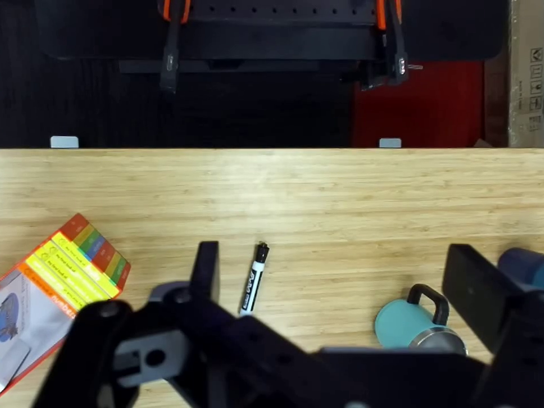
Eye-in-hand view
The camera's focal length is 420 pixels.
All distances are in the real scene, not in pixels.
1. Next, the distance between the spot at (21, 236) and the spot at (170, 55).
32.4 centimeters.
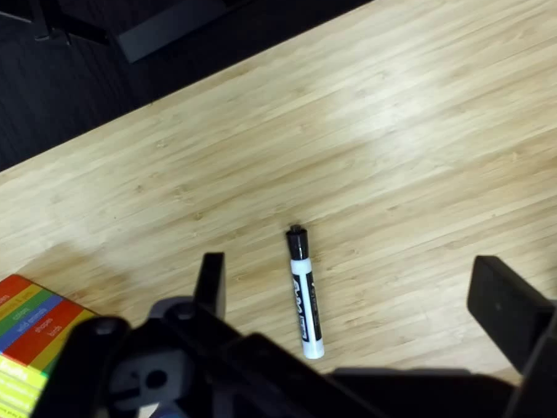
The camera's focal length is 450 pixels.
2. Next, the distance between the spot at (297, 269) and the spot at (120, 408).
28.4 centimeters.
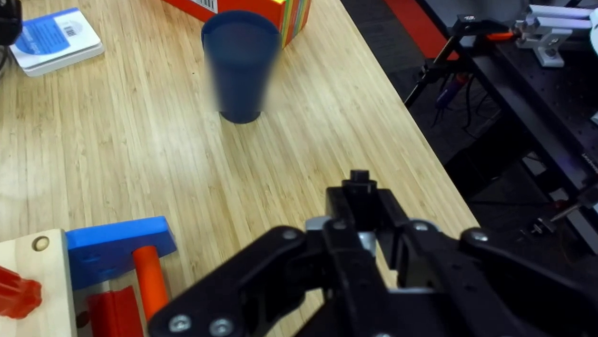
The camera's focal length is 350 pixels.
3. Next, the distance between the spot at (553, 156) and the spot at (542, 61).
16.8 centimeters.
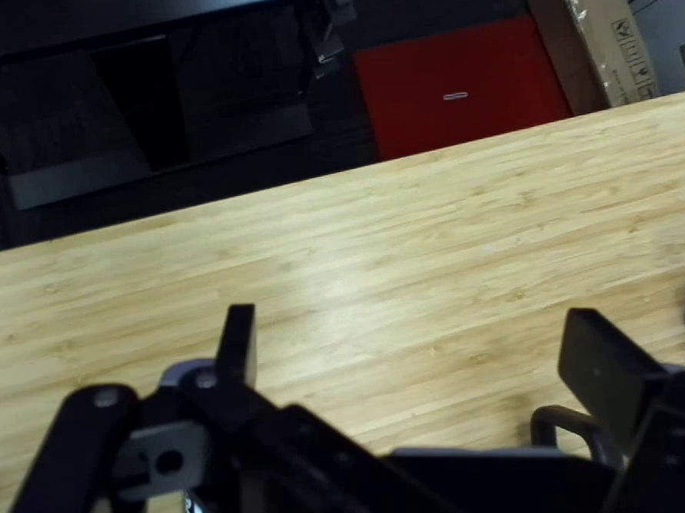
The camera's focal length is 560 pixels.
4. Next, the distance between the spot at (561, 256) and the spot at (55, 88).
109.7 centimeters.
